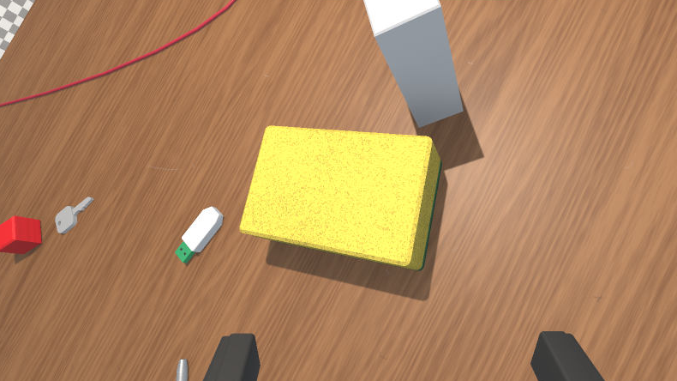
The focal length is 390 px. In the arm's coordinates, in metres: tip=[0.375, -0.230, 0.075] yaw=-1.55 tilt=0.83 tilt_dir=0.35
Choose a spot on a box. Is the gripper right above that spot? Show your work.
Box: pixel (416, 49)
Spot straight below the gripper: (439, 328)
Offset right in the picture ≈ 0.010 m, ignoring height (the point only appears left of the landing spot because of the viewpoint)
Offset up in the picture ≈ 0.126 m
Picture right, in the arm's axes = (cos(yaw), sin(yaw)) = (cos(-1.55), sin(-1.55)) = (0.021, -1.000)
Picture up, in the arm's axes = (-sin(yaw), cos(yaw)) = (1.000, 0.021)
Move = offset right * picture right + offset up * picture up = 0.010 * (0.021, -1.000) + 0.126 * (1.000, 0.021) = (0.126, -0.007) m
Goal = tip + move = (0.375, -0.230) + (0.126, -0.007) = (0.501, -0.237) m
Length of the move = sqrt(0.126^2 + (-0.007)^2) = 0.126 m
Lined up (within 0.02 m)? 0.126 >= 0.02, so no
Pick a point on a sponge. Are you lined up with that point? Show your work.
Sponge: pixel (345, 193)
Spot straight below the gripper: (439, 328)
Offset right in the picture ≈ -0.040 m
Offset up in the picture ≈ 0.073 m
Picture right, in the arm's axes = (cos(yaw), sin(yaw)) = (cos(-1.55), sin(-1.55)) = (0.021, -1.000)
Picture up, in the arm's axes = (-sin(yaw), cos(yaw)) = (1.000, 0.021)
Move = offset right * picture right + offset up * picture up = -0.040 * (0.021, -1.000) + 0.073 * (1.000, 0.021) = (0.072, 0.042) m
Goal = tip + move = (0.375, -0.230) + (0.072, 0.042) = (0.447, -0.188) m
Length of the move = sqrt(0.072^2 + 0.042^2) = 0.083 m
Lined up (within 0.02 m)? 0.083 >= 0.02, so no
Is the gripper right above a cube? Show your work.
Cube: pixel (18, 235)
Spot straight below the gripper: (439, 328)
Offset right in the picture ≈ -0.357 m
Offset up in the picture ≈ 0.074 m
Picture right, in the arm's axes = (cos(yaw), sin(yaw)) = (cos(-1.55), sin(-1.55)) = (0.021, -1.000)
Picture up, in the arm's axes = (-sin(yaw), cos(yaw)) = (1.000, 0.021)
Move = offset right * picture right + offset up * picture up = -0.357 * (0.021, -1.000) + 0.074 * (1.000, 0.021) = (0.067, 0.359) m
Goal = tip + move = (0.375, -0.230) + (0.067, 0.359) = (0.442, 0.129) m
Length of the move = sqrt(0.067^2 + 0.359^2) = 0.365 m
Lined up (within 0.02 m)? 0.365 >= 0.02, so no
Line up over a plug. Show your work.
Plug: pixel (200, 233)
Spot straight below the gripper: (439, 328)
Offset right in the picture ≈ -0.168 m
Offset up in the picture ≈ 0.065 m
Picture right, in the arm's axes = (cos(yaw), sin(yaw)) = (cos(-1.55), sin(-1.55)) = (0.021, -1.000)
Picture up, in the arm's axes = (-sin(yaw), cos(yaw)) = (1.000, 0.021)
Move = offset right * picture right + offset up * picture up = -0.168 * (0.021, -1.000) + 0.065 * (1.000, 0.021) = (0.061, 0.169) m
Goal = tip + move = (0.375, -0.230) + (0.061, 0.169) = (0.436, -0.061) m
Length of the move = sqrt(0.061^2 + 0.169^2) = 0.180 m
Already lined up (within 0.02 m)? 0.180 >= 0.02, so no
